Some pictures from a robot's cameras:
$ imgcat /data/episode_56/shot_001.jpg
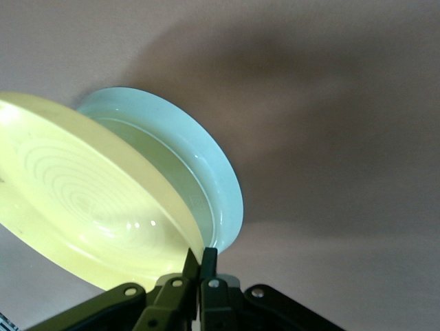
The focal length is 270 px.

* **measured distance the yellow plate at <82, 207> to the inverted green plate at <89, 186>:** 3 cm
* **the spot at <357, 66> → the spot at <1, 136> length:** 19 cm
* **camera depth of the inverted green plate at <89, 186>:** 16 cm
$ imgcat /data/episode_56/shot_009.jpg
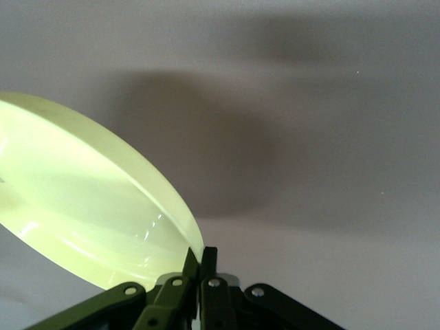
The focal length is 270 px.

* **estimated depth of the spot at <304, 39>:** 22 cm
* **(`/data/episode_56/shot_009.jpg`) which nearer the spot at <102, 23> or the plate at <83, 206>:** The plate at <83, 206>
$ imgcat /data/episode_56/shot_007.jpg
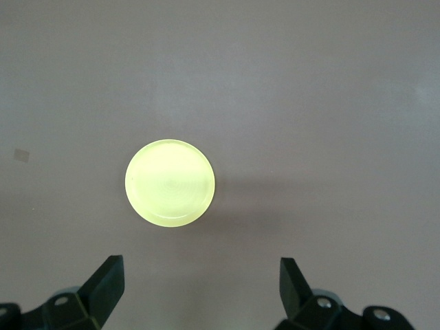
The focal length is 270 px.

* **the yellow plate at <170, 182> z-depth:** 56 cm
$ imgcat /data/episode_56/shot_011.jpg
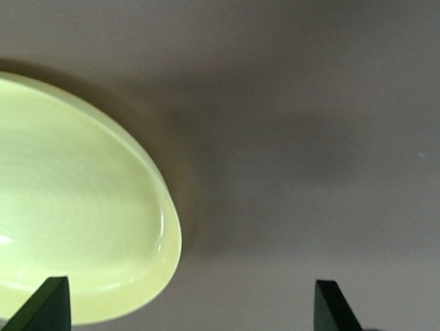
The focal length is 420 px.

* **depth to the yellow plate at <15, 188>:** 23 cm
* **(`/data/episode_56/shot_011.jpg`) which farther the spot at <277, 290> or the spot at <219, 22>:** The spot at <277, 290>
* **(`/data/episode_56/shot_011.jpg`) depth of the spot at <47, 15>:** 17 cm
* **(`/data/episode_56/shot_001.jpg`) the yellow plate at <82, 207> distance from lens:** 18 cm
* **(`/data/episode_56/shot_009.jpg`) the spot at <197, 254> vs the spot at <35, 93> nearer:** The spot at <197, 254>
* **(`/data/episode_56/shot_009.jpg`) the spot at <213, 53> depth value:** 24 cm
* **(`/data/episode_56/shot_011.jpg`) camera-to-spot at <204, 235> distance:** 25 cm
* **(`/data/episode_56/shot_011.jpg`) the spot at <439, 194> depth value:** 22 cm
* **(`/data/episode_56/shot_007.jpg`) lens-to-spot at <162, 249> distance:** 59 cm
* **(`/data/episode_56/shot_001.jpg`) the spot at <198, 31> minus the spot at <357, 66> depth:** 2 cm
